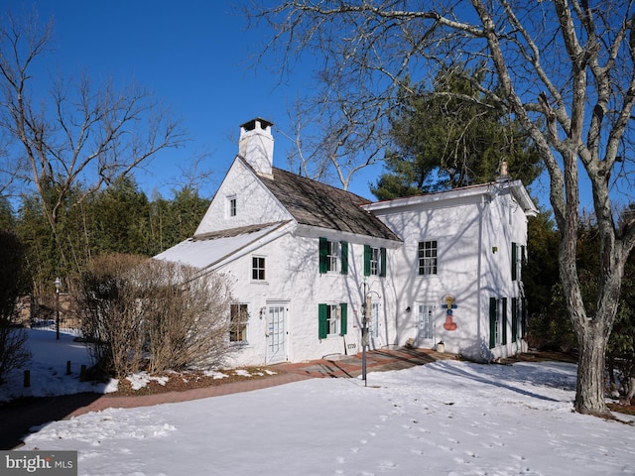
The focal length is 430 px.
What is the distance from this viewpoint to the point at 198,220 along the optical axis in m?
25.5

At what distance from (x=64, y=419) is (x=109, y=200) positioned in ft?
70.5

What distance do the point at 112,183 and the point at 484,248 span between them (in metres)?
22.8

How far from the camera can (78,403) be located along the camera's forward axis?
8.03m

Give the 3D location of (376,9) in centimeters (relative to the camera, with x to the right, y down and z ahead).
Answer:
(115, -444, 841)

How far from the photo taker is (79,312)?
32.1ft

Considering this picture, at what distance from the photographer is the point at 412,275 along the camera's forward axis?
1841 cm

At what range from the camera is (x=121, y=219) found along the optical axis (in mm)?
25219

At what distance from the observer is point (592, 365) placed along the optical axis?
9.01 metres

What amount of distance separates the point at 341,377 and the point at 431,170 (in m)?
18.7

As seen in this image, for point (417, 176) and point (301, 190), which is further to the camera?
point (417, 176)

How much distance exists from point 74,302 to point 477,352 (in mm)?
13494

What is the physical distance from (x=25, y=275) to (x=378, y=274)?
12554 mm

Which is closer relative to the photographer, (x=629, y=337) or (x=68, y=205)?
(x=629, y=337)

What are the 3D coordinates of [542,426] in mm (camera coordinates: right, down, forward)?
(3930, 3306, 7566)

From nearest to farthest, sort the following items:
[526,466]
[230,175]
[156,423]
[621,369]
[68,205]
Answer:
[526,466], [156,423], [621,369], [230,175], [68,205]

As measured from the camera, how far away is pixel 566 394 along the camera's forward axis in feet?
36.7

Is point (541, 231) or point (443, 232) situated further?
point (541, 231)

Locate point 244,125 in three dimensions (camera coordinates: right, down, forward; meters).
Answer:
(-2.88, -4.45, 17.08)

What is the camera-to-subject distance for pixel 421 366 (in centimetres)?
1437

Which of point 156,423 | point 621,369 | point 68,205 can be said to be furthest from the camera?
point 68,205

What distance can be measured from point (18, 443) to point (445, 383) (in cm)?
985

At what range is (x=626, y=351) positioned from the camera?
34.8ft
